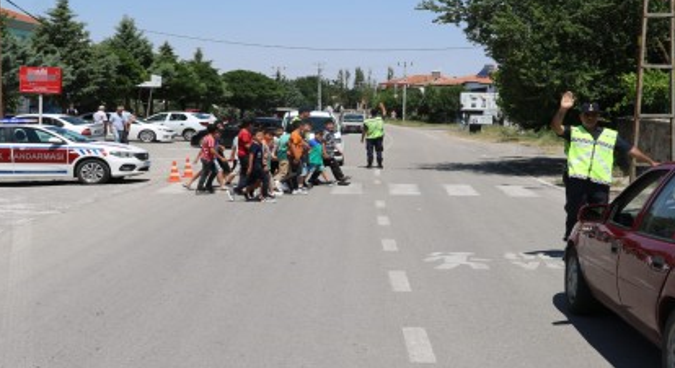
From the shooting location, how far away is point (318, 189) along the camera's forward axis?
21.1 m

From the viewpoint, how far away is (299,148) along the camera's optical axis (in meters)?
20.1

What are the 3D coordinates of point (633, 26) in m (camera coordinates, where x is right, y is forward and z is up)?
(8.60, 27.42, 4.57)

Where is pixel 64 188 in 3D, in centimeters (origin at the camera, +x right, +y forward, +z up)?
(-590, 2139, -8)

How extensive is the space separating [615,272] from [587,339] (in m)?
0.76

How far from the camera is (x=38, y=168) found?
21.7 metres

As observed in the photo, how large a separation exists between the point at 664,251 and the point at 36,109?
177 ft

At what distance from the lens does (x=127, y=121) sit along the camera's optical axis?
35.2m

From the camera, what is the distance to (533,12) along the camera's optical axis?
27510mm

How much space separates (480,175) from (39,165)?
12.0 metres

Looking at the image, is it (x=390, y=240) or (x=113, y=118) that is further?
(x=113, y=118)

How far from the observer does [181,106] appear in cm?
8025

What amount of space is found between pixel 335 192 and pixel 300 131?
1535 mm

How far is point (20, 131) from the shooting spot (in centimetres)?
2173

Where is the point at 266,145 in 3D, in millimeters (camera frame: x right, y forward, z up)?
(-1381, 19013, 752)

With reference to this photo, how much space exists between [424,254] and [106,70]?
4629 centimetres

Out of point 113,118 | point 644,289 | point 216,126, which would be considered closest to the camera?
point 644,289

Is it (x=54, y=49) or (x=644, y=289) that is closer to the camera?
(x=644, y=289)

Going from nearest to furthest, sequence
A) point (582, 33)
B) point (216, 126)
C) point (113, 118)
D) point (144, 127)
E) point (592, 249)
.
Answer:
point (592, 249) < point (216, 126) < point (582, 33) < point (113, 118) < point (144, 127)

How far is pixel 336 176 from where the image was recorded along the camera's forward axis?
2219 cm

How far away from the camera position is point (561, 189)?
73.9ft

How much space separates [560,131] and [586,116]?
31 centimetres

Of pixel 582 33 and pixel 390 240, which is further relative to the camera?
pixel 582 33
